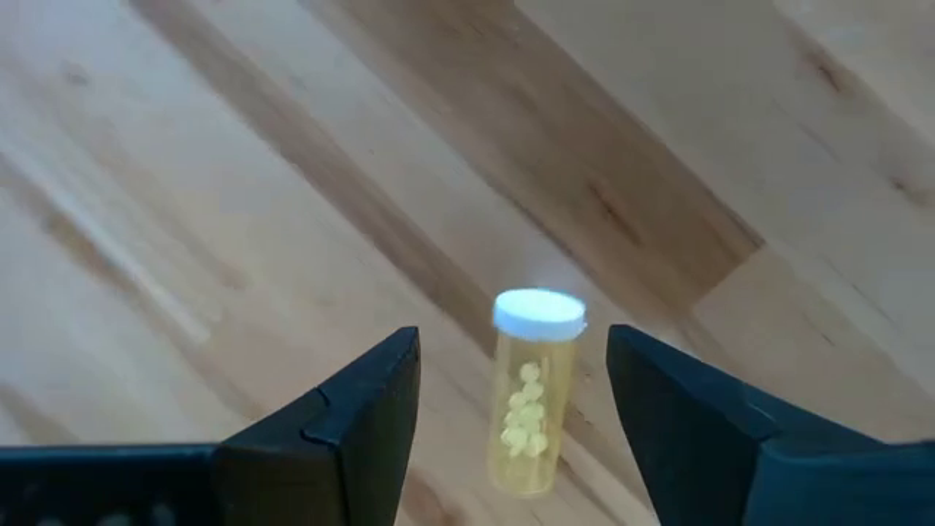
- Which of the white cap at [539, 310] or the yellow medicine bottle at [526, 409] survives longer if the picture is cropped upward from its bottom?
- the white cap
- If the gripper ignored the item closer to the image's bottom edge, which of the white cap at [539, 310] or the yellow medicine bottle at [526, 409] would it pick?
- the white cap
